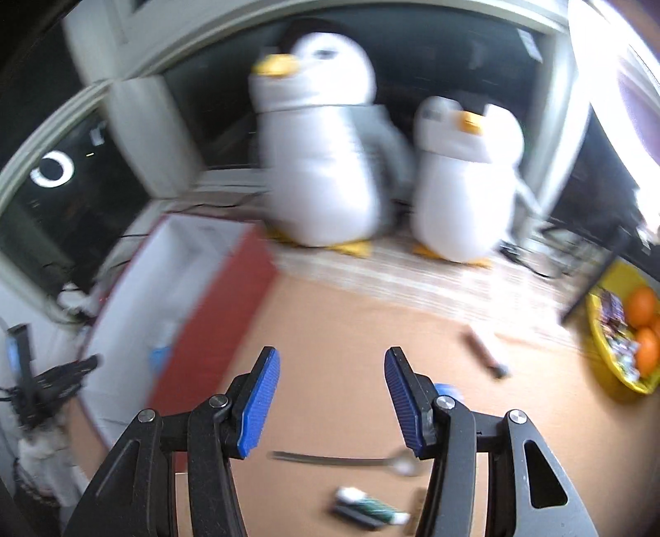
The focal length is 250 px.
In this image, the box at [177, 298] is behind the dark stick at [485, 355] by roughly 0.113 metres.
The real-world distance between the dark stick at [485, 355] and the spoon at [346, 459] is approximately 0.184 metres.
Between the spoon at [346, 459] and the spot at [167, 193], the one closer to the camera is the spoon at [346, 459].
